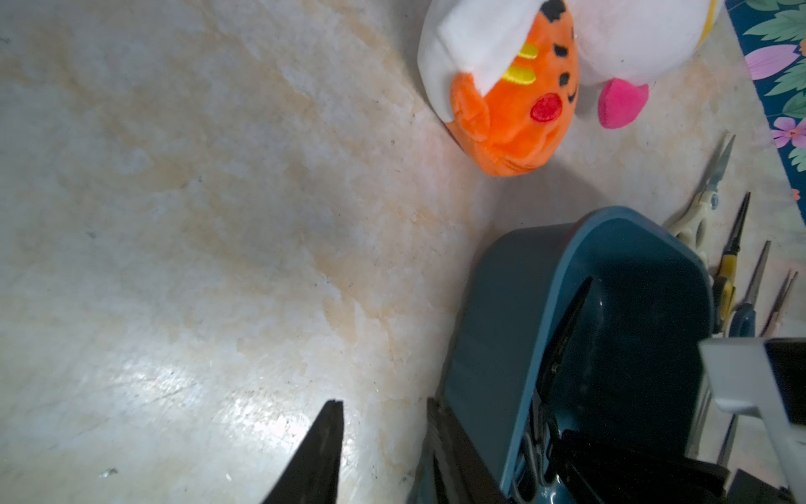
Operator: Tool tip moves 2 inches along its heading. Still short of the plush toy seen at [496, 58] afterwards? (yes/no)
Robot: yes
Operator: Is the cream-handled scissors seen at [689, 228] at a distance of less than 8.3 inches from the tips of the gripper fingers? (yes/no)
Robot: no
Operator: Vertical misalignment, gripper frame, to the plush toy seen at [496, 58]: how much and which way? Roughly is fine.
Robot: up 4 inches
Operator: In which lateral direction, left or right, does the plush toy seen at [496, 58] sit relative to the gripper?
Robot: right
Operator: Relative to the gripper's current aim, how far over and up or down is the small orange plush seen at [508, 127]? Roughly is fine.
Robot: right 2 inches and up 3 inches
Operator: How far does the hand need to go straight ahead to be even with the small orange plush seen at [508, 127]? Roughly is fine.
Robot: 3 inches
